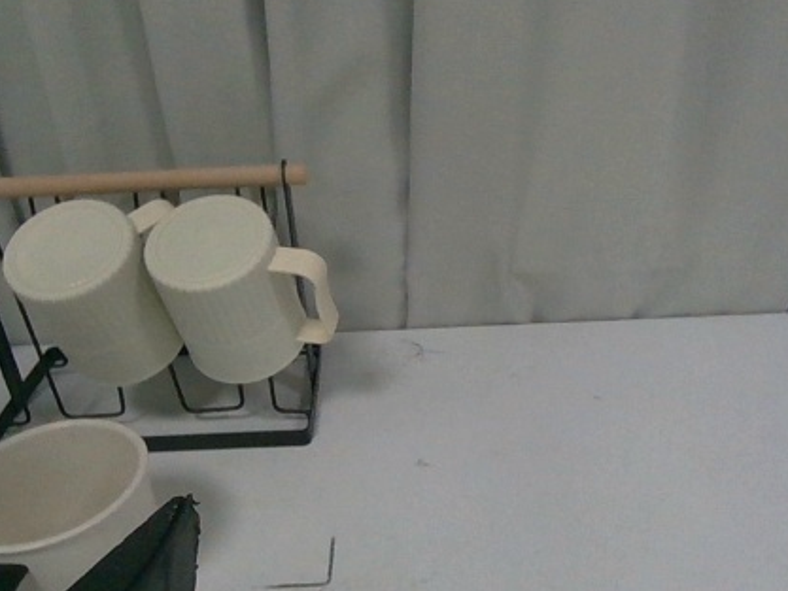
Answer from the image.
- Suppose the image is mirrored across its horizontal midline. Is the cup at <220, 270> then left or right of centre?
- left
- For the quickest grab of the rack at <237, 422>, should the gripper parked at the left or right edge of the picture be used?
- left
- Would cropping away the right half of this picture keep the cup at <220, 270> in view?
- yes
